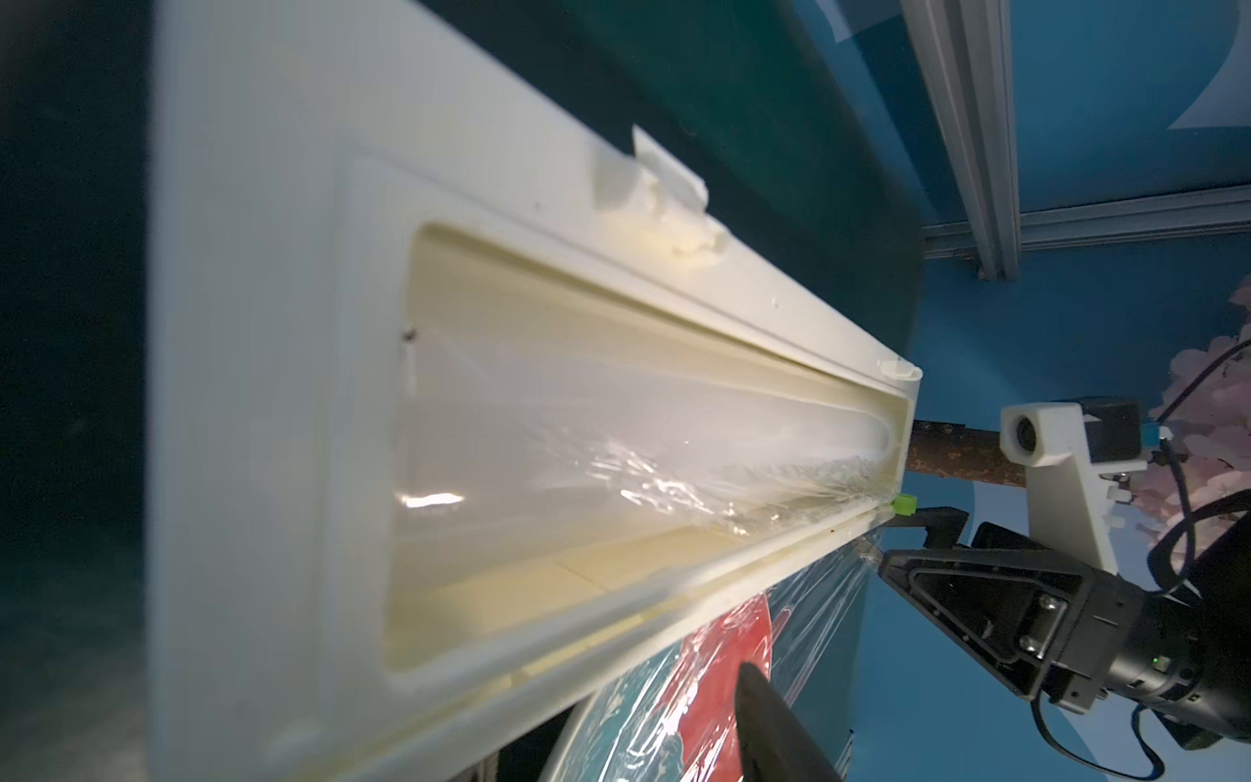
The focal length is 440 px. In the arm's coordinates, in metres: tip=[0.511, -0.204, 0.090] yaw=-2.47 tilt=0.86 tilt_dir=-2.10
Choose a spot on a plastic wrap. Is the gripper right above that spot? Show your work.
Plastic wrap: at (653, 728)
Where the gripper would land: (619, 661)
Offset right in the picture ≈ 0.094 m
Offset up in the picture ≈ -0.128 m
Picture right, in the arm's axes = (cos(yaw), sin(yaw)) = (cos(-2.47), sin(-2.47)) = (-0.783, -0.622)
Picture up, in the arm's axes = (-sin(yaw), cos(yaw)) = (0.622, -0.783)
Move = offset right * picture right + offset up * picture up = 0.094 * (-0.783, -0.622) + (-0.128) * (0.622, -0.783) = (-0.153, 0.042) m
New position = tip + move = (0.511, -0.204) + (-0.153, 0.042) = (0.358, -0.162) m
Distance to move = sqrt((-0.153)^2 + 0.042^2) = 0.159 m
Lined up (within 0.02 m)? 0.159 >= 0.02, so no
